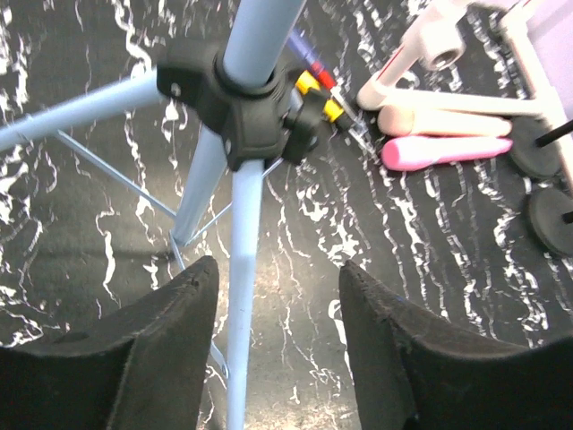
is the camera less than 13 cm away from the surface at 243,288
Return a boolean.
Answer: false
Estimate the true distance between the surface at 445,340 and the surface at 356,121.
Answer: ~48 cm
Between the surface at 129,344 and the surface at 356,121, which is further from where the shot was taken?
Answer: the surface at 356,121
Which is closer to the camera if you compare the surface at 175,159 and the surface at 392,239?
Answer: the surface at 175,159
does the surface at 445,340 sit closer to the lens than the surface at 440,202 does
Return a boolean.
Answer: true
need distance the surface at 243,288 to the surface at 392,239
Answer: ~32 cm
